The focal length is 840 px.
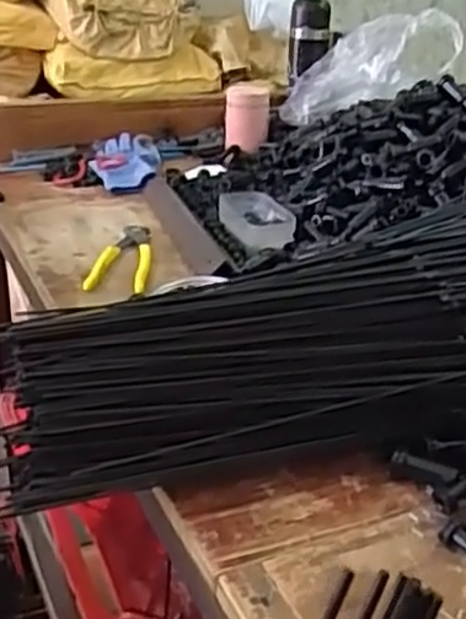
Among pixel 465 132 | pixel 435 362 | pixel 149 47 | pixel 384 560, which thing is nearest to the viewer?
pixel 384 560

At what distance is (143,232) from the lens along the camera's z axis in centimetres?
94.9

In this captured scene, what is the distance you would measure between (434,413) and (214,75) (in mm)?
1765

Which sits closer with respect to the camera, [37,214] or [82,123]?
[37,214]

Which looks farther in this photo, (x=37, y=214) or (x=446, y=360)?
(x=37, y=214)

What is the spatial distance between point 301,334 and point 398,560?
0.166 meters

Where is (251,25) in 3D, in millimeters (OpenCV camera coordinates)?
(49, -731, 2137)

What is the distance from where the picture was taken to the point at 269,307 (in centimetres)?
60.5

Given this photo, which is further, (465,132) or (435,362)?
(465,132)

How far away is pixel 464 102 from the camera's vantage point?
1006 millimetres

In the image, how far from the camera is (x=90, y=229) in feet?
3.324

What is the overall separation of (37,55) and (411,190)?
5.073 ft

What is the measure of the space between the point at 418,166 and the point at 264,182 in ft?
0.809

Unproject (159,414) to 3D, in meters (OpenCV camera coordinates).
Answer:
(-0.047, 0.068, 0.557)

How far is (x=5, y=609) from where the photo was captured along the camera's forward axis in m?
1.344

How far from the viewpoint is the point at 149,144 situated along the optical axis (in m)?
1.186

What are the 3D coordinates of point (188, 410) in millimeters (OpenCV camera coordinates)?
(-28, 66, 559)

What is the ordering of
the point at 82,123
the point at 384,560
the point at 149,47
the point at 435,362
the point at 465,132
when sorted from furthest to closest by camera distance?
1. the point at 149,47
2. the point at 82,123
3. the point at 465,132
4. the point at 435,362
5. the point at 384,560

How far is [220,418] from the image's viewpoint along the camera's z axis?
557 millimetres

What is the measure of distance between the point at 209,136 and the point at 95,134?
0.173 m

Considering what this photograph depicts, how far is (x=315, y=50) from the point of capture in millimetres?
1266

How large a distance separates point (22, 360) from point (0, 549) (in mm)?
930

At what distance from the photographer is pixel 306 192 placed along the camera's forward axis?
0.996 meters
